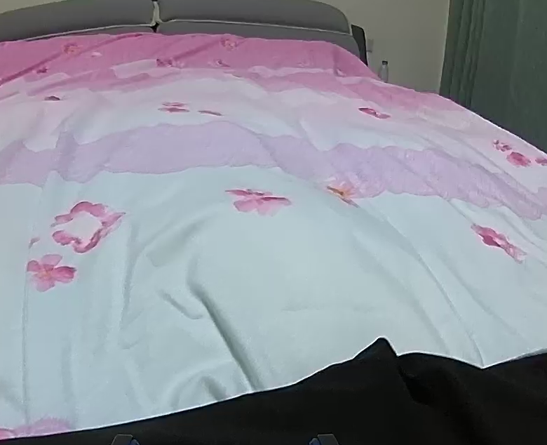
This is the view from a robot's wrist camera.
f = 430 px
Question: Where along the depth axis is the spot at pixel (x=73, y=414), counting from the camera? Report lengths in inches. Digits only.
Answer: 7.3

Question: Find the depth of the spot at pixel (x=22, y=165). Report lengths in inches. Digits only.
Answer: 16.6

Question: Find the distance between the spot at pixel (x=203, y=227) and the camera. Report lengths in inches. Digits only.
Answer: 12.0

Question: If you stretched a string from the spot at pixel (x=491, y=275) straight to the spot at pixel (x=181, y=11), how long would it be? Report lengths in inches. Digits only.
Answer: 71.3

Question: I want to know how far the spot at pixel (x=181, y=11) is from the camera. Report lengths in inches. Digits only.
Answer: 68.6

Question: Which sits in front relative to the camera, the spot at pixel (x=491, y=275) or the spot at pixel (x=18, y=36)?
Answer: spot at pixel (x=491, y=275)

